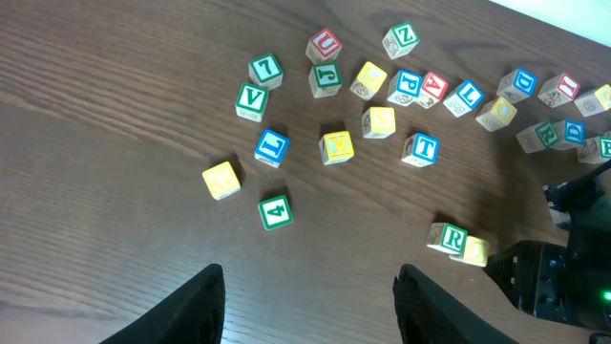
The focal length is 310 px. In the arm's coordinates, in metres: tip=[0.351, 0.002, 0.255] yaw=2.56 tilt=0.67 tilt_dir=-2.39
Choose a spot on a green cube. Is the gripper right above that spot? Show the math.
Green cube: at (274, 208)
Where the gripper would land: (262, 245)
Error right in the image ≈ 0.010 m
Error up in the image ≈ 0.040 m
Image right, in the arm's axes = (cos(yaw), sin(yaw)) = (cos(2.56), sin(2.56)) = (-0.836, 0.549)
Image up, in the arm's axes = (-sin(yaw), cos(yaw)) = (-0.549, -0.836)
Move = error right · image right + error up · image up = 0.010 · (-0.836, 0.549) + 0.040 · (-0.549, -0.836) = (-0.030, -0.028) m
Goal = tip + move = (0.351, 0.002) + (-0.030, -0.028) = (0.321, -0.026) m
Distance to move = √((-0.030)² + (-0.028)²) = 0.041 m
Lined up (within 0.02 m)? 0.041 ≥ 0.02, so no
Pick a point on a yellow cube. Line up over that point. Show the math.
Yellow cube: at (220, 176)
Where the gripper would land: (262, 245)
Error right in the image ≈ -0.048 m
Error up in the image ≈ 0.071 m
Image right, in the arm's axes = (cos(yaw), sin(yaw)) = (cos(2.56), sin(2.56)) = (-0.836, 0.549)
Image up, in the arm's axes = (-sin(yaw), cos(yaw)) = (-0.549, -0.836)
Move = error right · image right + error up · image up = -0.048 · (-0.836, 0.549) + 0.071 · (-0.549, -0.836) = (0.001, -0.086) m
Goal = tip + move = (0.351, 0.002) + (0.001, -0.086) = (0.352, -0.084) m
Distance to move = √(0.001² + (-0.086)²) = 0.086 m
Lined up already (within 0.02 m)? 0.086 ≥ 0.02, so no
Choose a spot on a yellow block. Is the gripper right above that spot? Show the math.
Yellow block: at (372, 75)
Where the gripper would land: (262, 245)
Error right in the image ≈ 0.122 m
Error up in the image ≈ 0.201 m
Image right, in the arm's axes = (cos(yaw), sin(yaw)) = (cos(2.56), sin(2.56)) = (-0.836, 0.549)
Image up, in the arm's axes = (-sin(yaw), cos(yaw)) = (-0.549, -0.836)
Move = error right · image right + error up · image up = 0.122 · (-0.836, 0.549) + 0.201 · (-0.549, -0.836) = (-0.212, -0.101) m
Goal = tip + move = (0.351, 0.002) + (-0.212, -0.101) = (0.139, -0.099) m
Distance to move = √((-0.212)² + (-0.101)²) = 0.235 m
Lined up (within 0.02 m)? 0.235 ≥ 0.02, so no
